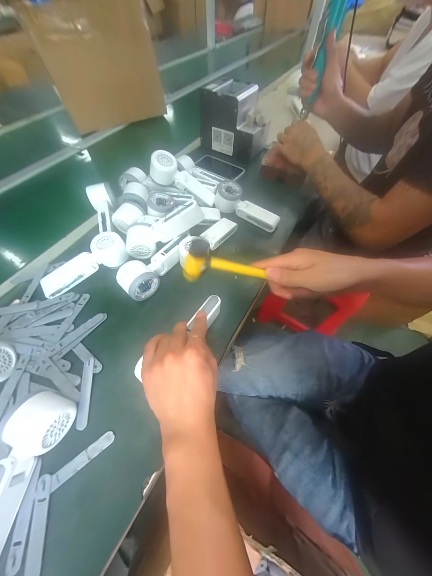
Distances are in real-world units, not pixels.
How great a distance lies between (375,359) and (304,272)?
31.7cm

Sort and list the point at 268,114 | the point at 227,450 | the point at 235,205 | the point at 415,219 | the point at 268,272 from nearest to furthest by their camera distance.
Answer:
the point at 268,272 → the point at 415,219 → the point at 235,205 → the point at 227,450 → the point at 268,114

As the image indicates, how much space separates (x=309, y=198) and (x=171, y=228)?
405mm

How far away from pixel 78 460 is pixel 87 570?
9.7 cm

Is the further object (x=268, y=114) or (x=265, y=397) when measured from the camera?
(x=268, y=114)

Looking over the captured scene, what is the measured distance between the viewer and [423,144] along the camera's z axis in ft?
1.06

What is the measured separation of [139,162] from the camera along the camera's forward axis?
794mm

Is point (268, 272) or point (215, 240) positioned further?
point (215, 240)

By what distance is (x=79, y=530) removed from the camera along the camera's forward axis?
0.21 metres

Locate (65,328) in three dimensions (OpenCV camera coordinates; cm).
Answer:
(-25.7, 7.0, 32.9)

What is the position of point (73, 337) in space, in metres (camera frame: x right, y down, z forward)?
(-0.237, 0.082, 0.320)

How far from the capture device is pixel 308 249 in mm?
282

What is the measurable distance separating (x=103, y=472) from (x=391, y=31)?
8.083ft

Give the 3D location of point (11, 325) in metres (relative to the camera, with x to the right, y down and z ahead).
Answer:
(-0.349, 0.064, 0.330)

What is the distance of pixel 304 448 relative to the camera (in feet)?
1.10

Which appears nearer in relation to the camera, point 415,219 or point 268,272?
point 268,272

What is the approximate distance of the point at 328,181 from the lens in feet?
1.47

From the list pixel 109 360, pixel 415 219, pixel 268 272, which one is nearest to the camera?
pixel 268 272

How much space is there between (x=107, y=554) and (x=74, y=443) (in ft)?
0.39

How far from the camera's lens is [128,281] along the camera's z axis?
0.35 m

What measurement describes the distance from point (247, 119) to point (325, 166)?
285 mm

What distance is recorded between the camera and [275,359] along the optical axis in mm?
405

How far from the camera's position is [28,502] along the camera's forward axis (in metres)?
0.23
